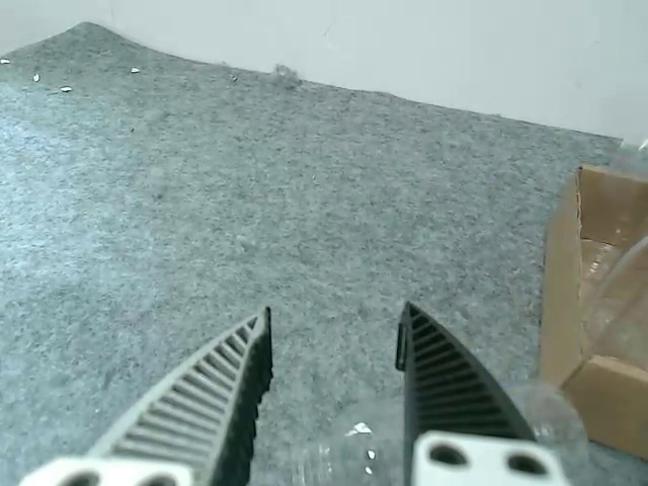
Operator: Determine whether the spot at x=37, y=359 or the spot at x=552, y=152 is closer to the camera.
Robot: the spot at x=37, y=359
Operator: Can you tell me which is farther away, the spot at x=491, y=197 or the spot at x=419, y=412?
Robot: the spot at x=491, y=197
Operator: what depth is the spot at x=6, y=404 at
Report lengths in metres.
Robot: 0.217 m
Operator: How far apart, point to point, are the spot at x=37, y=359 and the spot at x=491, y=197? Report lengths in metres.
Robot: 0.311 m
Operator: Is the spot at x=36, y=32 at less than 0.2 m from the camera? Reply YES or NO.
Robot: NO
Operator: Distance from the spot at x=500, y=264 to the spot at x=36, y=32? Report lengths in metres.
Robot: 0.583 m
